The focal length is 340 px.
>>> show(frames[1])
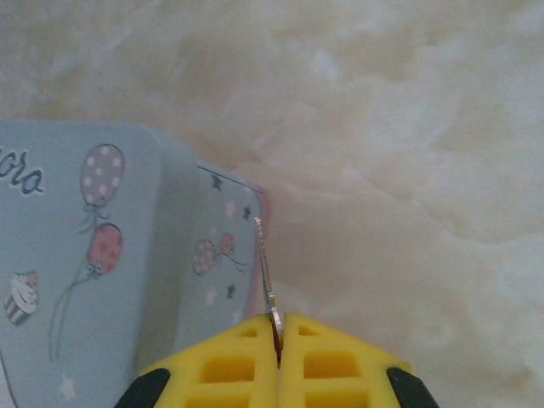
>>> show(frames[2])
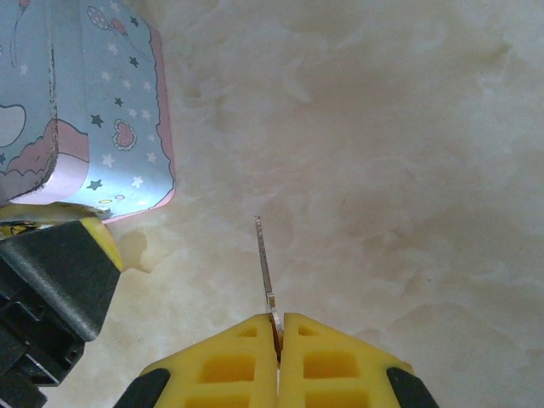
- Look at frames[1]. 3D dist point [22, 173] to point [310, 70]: 12 centimeters
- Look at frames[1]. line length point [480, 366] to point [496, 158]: 7 centimeters
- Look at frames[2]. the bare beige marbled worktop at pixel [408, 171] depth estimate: 15 centimeters
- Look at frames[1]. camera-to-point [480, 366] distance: 12 centimeters
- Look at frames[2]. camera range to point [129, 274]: 21 centimeters
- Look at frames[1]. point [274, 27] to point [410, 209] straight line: 11 centimeters
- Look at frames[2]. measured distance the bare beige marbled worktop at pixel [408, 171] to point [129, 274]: 17 centimeters
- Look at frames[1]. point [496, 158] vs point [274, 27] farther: point [274, 27]
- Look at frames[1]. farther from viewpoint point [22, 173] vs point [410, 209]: point [410, 209]
